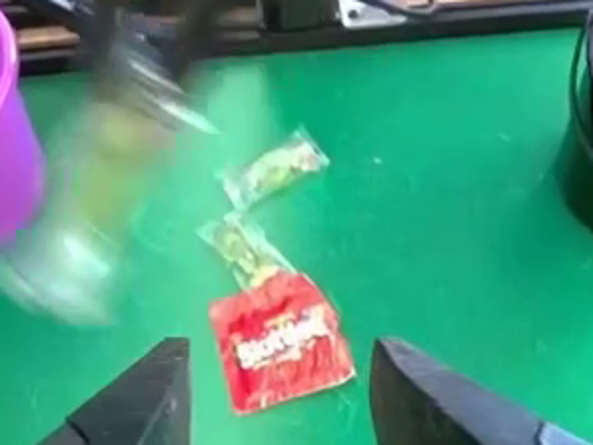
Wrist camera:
### From this vantage point, how far off is pixel (6,390) (mm)? Answer in JSON.
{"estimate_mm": 409}

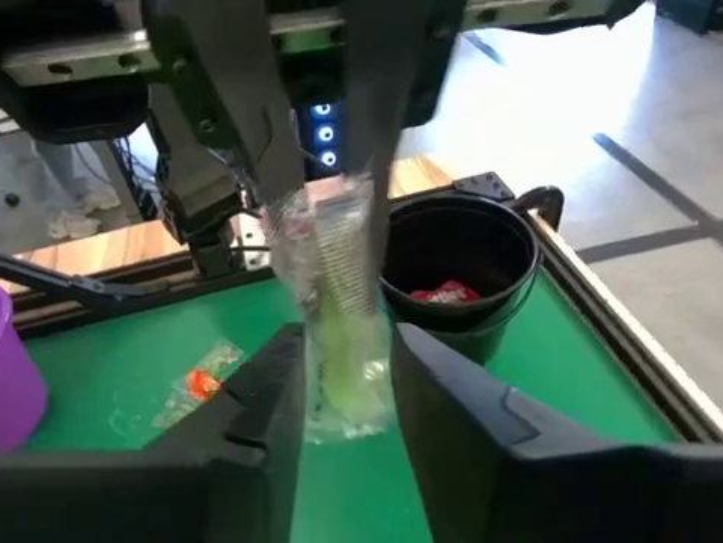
### From this vantage point, how far off is the black bowl seen at (496,240) (mm)? Answer in JSON.
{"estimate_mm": 493}

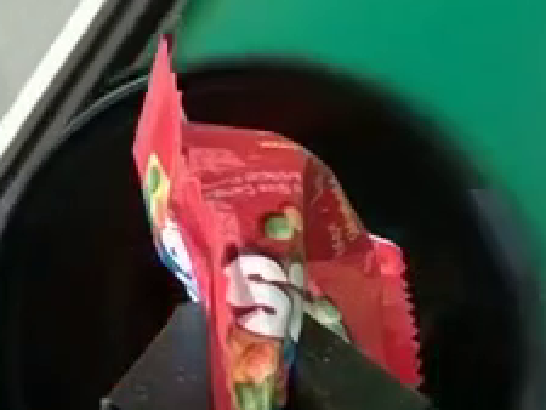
### From this vantage point, how far off is pixel (481,188) (mm)? Answer in JSON.
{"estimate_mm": 183}

